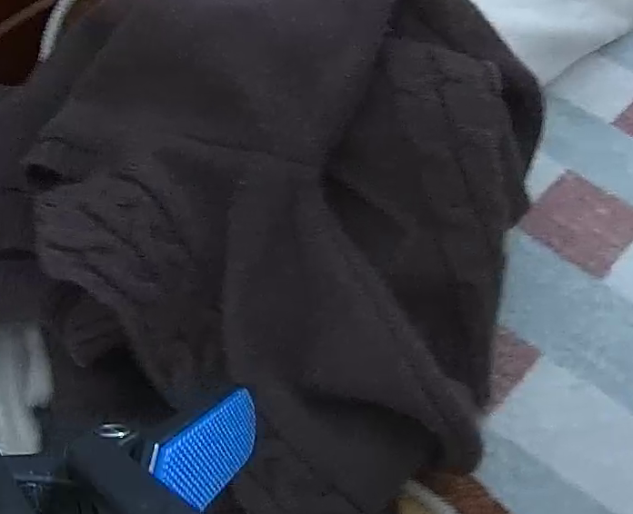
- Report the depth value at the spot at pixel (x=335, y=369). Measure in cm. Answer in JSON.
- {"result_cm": 30.2}
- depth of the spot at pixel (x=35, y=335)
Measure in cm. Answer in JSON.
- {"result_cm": 35.8}
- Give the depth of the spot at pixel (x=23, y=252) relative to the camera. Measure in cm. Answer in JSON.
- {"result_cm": 32.2}
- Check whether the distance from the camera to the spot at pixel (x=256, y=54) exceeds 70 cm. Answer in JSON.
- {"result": false}
